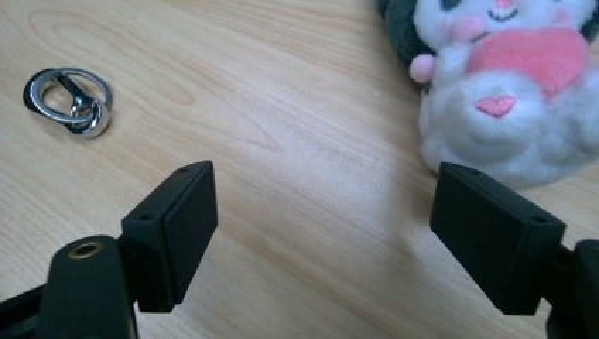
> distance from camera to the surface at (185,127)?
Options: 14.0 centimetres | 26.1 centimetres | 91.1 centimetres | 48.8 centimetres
14.0 centimetres
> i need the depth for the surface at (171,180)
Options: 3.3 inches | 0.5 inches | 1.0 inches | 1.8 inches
3.3 inches
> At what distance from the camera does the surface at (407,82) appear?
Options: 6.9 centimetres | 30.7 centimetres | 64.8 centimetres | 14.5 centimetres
14.5 centimetres
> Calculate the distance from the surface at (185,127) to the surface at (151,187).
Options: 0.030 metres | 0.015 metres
0.030 metres
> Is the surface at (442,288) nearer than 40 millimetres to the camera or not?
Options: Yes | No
No
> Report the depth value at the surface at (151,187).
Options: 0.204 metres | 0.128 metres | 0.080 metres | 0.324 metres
0.128 metres
